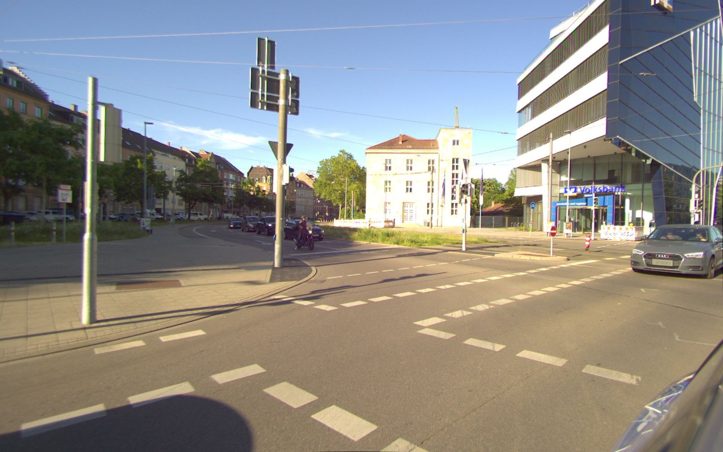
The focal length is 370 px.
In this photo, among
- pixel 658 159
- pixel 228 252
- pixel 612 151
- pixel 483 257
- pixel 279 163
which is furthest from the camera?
pixel 612 151

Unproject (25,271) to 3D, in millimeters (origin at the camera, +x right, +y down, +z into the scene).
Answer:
(-8411, 1218, 9489)

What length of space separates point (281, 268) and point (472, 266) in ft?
20.3

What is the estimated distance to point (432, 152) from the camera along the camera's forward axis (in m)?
62.0

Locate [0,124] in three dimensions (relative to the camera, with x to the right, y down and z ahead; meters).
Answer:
(-35.12, -9.28, 36.89)

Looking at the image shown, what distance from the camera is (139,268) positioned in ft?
34.8

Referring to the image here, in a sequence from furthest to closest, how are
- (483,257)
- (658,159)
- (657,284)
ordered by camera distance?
1. (658,159)
2. (483,257)
3. (657,284)

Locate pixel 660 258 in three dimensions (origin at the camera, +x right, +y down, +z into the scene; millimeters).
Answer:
(8358, 987, 10297)

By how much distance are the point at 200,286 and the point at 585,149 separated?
41.0 meters

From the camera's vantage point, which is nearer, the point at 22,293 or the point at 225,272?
the point at 22,293

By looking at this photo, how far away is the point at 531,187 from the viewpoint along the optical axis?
48.4 metres

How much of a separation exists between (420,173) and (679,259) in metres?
53.1

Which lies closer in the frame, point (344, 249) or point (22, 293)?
point (22, 293)

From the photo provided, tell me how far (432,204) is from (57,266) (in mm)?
46428

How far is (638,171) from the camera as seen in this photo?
38413mm

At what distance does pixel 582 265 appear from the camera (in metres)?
12.2

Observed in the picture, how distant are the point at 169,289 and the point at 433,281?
609 centimetres

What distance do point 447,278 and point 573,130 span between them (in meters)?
28.0

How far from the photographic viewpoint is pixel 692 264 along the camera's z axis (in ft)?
32.0

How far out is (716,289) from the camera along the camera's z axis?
26.7 ft

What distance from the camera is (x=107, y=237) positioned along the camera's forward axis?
21.1 meters

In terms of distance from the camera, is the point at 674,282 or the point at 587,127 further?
the point at 587,127

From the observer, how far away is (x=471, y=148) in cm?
5988
